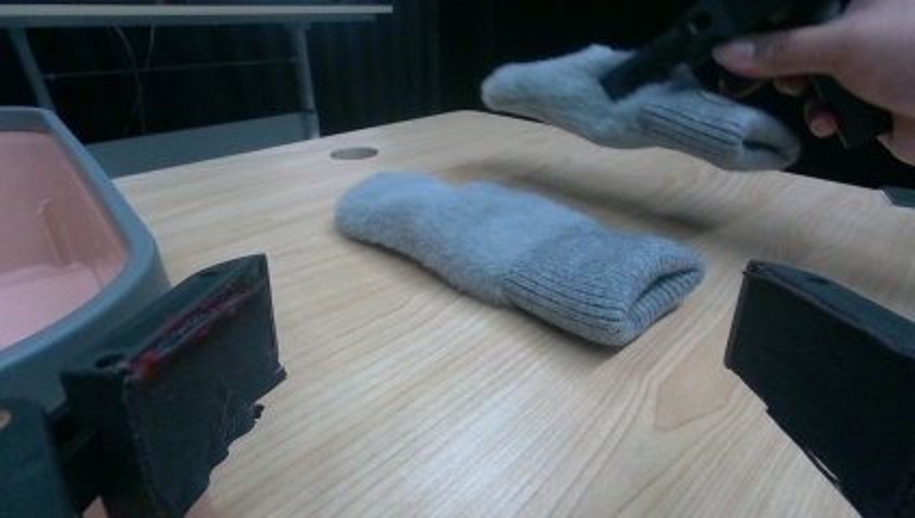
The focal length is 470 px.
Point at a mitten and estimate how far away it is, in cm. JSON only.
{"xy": [672, 115], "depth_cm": 27.0}
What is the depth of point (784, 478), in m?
0.150
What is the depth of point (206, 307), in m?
0.069
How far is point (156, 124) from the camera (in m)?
1.079
